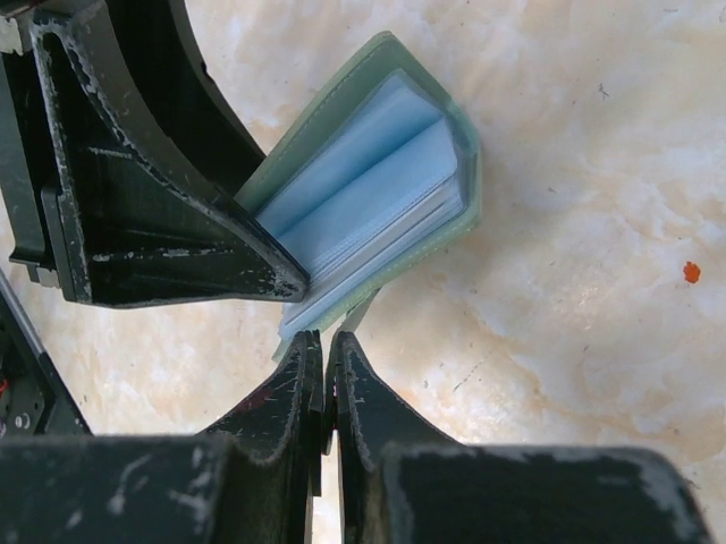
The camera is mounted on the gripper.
| lens-to-point <504, 364> distance | 20.3 centimeters. |
| closer one (point <413, 150>, point <463, 289>) | Point <413, 150>. |
| point <700, 321> distance to camera | 16.9 centimeters. |
